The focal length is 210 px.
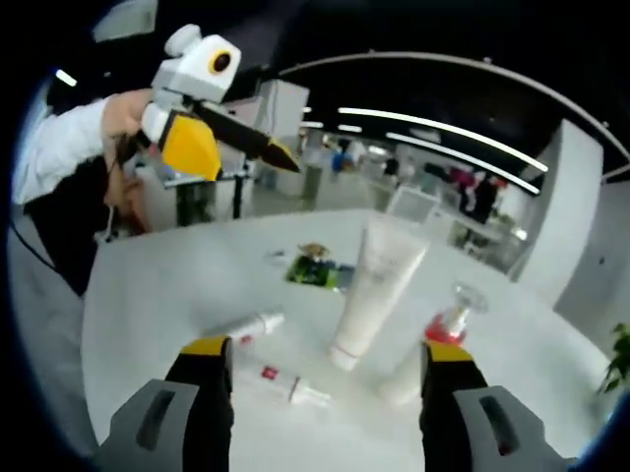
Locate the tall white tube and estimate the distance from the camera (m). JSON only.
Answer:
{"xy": [375, 287], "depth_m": 0.187}

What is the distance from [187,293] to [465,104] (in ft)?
13.461

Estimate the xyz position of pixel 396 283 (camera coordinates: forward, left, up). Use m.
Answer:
(0.177, -0.062, -0.034)

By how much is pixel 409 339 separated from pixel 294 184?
345.6 centimetres

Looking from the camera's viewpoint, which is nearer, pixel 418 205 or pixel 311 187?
pixel 418 205

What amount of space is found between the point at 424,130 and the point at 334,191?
2.519 meters

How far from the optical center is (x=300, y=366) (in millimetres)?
226

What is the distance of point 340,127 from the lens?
13.576 feet

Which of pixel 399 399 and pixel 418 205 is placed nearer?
pixel 399 399

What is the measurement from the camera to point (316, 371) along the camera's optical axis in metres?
0.224

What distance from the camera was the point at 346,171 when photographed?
285.2cm

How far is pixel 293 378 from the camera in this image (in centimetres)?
18.6

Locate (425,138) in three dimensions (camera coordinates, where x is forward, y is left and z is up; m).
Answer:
(3.507, -2.009, 2.189)

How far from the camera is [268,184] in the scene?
3736mm

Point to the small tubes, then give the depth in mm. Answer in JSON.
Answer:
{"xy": [247, 327], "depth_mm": 233}

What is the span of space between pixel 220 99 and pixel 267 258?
332 millimetres

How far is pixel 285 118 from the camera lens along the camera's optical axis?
3418 mm

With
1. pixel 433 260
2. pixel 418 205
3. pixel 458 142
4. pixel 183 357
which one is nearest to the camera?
pixel 183 357

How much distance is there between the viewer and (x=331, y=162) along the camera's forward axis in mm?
3013
